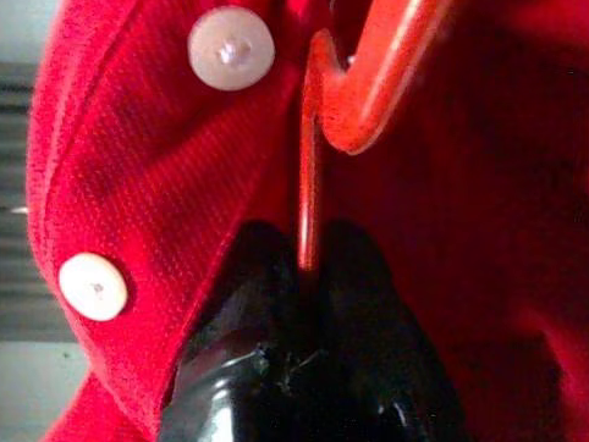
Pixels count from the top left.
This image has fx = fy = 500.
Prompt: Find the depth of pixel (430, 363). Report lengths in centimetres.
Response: About 6.3 cm

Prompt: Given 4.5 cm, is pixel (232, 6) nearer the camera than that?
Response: No

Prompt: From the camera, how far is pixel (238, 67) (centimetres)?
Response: About 7.6 cm

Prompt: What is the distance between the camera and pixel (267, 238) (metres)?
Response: About 0.079 m

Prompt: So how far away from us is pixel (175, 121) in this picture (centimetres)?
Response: About 7.7 cm

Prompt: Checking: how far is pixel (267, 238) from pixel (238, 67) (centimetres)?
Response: About 2.7 cm

